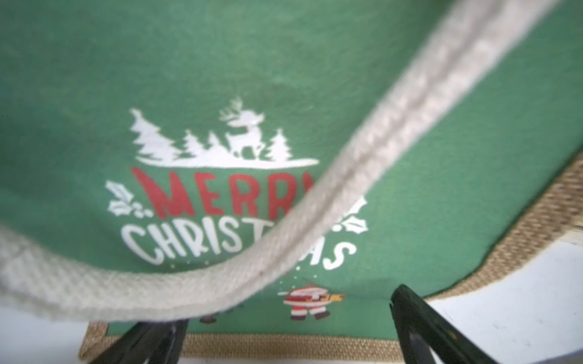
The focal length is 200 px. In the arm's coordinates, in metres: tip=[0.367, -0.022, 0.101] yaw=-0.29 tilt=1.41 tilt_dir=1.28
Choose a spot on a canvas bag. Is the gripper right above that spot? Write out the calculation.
Canvas bag: pixel (220, 79)
Spot straight below the gripper: (291, 356)
Error right in the picture ≈ -0.017 m
Error up in the picture ≈ 0.007 m
Picture right, in the arm's axes = (cos(yaw), sin(yaw)) = (cos(-0.29), sin(-0.29)) = (0.958, -0.286)
Picture up, in the arm's axes = (-sin(yaw), cos(yaw)) = (0.286, 0.958)
Move = error right × picture right + error up × picture up = -0.017 × (0.958, -0.286) + 0.007 × (0.286, 0.958) = (-0.014, 0.012) m
Target = tip + move = (0.367, -0.022) + (-0.014, 0.012) = (0.353, -0.010) m
Length of the move = √((-0.014)² + 0.012²) = 0.018 m
Lined up (within 0.02 m)? 0.018 < 0.02, so yes
